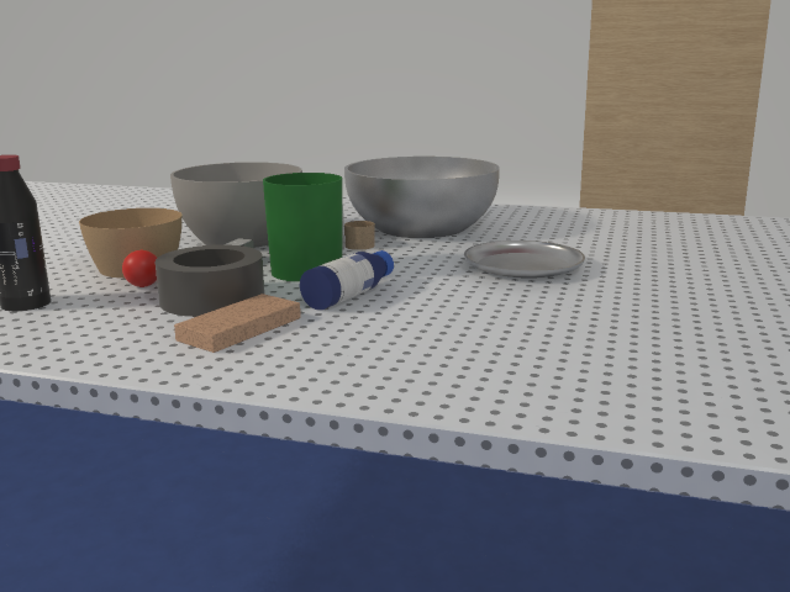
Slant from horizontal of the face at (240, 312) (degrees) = 0°
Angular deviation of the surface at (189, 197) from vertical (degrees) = 6°
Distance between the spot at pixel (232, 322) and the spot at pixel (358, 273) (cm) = 16.2 cm
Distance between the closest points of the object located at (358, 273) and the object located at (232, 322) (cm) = 2.9 cm
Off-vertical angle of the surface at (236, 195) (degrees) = 4°
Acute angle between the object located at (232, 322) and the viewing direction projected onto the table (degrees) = 36°
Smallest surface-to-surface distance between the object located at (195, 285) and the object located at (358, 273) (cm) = 4.6 cm
